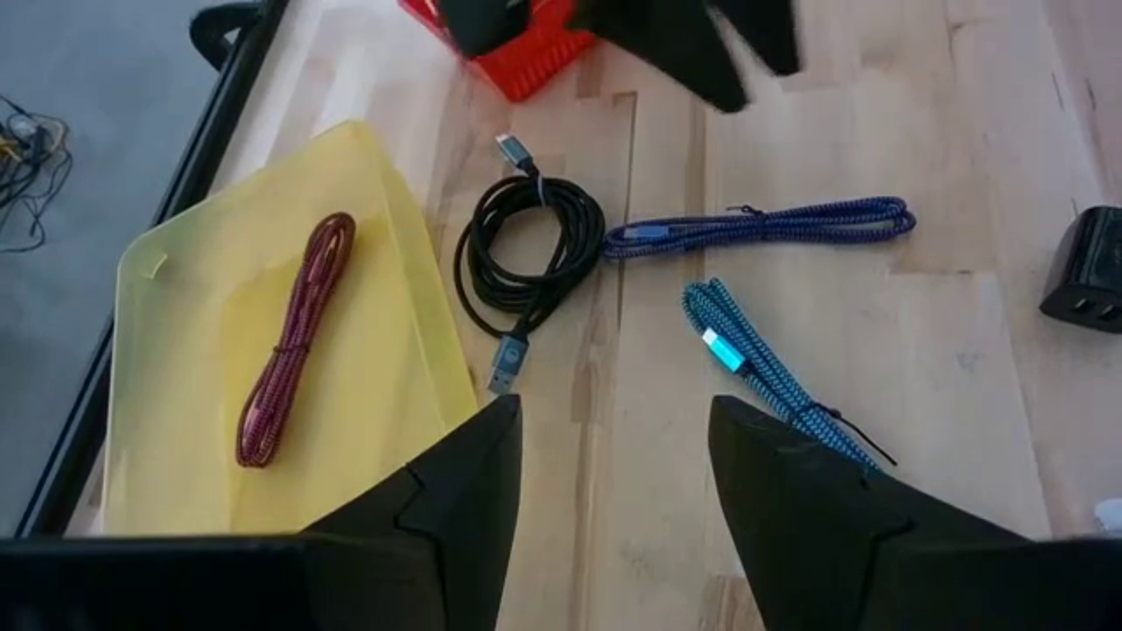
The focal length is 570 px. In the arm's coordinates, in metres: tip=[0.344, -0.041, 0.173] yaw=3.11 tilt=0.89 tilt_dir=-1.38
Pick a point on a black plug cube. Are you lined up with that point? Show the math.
Black plug cube: at (1080, 304)
Spot straight below the gripper: (688, 545)
Gap right in the picture: about 0.167 m
Gap up in the picture: about 0.080 m
Picture right, in the arm's axes = (cos(yaw), sin(yaw)) = (cos(3.11), sin(3.11)) = (-1.000, 0.032)
Picture up, in the arm's axes = (-sin(yaw), cos(yaw)) = (-0.032, -1.000)
Move = gap right * picture right + gap up * picture up = 0.167 * (-1.000, 0.032) + 0.080 * (-0.032, -1.000) = (-0.170, -0.075) m
New position = tip + move = (0.344, -0.041) + (-0.170, -0.075) = (0.174, -0.116) m
Length of the move = sqrt((-0.170)^2 + (-0.075)^2) = 0.186 m
Lined up (within 0.02 m)? 0.186 >= 0.02, so no
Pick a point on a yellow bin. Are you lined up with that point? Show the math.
Yellow bin: at (207, 270)
Spot straight below the gripper: (688, 545)
Gap right in the picture: about -0.312 m
Gap up in the picture: about 0.187 m
Picture right, in the arm's axes = (cos(yaw), sin(yaw)) = (cos(3.11), sin(3.11)) = (-1.000, 0.032)
Picture up, in the arm's axes = (-sin(yaw), cos(yaw)) = (-0.032, -1.000)
Move = gap right * picture right + gap up * picture up = -0.312 * (-1.000, 0.032) + 0.187 * (-0.032, -1.000) = (0.306, -0.197) m
New position = tip + move = (0.344, -0.041) + (0.306, -0.197) = (0.650, -0.238) m
Length of the move = sqrt(0.306^2 + (-0.197)^2) = 0.364 m
Lined up (within 0.02 m)? 0.364 >= 0.02, so no
